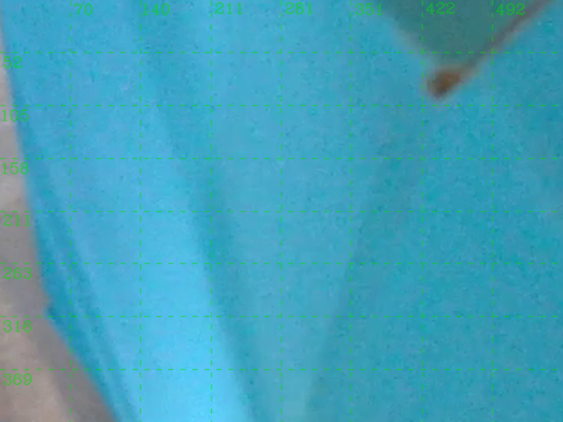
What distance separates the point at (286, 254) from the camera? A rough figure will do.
91 millimetres.
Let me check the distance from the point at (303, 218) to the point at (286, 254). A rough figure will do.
7 millimetres.
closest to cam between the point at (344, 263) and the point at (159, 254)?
The point at (344, 263).
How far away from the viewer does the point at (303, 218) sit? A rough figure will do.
86 millimetres.
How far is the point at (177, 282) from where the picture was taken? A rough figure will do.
126 millimetres.
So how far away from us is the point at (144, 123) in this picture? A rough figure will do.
118 millimetres.
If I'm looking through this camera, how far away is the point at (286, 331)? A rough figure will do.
95 millimetres.
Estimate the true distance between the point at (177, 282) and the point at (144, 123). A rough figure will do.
29 millimetres.
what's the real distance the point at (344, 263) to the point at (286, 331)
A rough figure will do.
18 millimetres.
